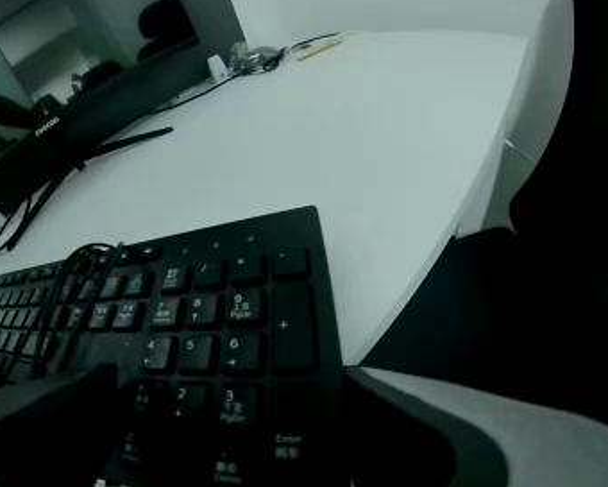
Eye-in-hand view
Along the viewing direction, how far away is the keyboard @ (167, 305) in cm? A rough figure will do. 11cm
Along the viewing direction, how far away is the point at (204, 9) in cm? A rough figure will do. 45cm
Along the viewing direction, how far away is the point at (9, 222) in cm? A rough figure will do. 32cm
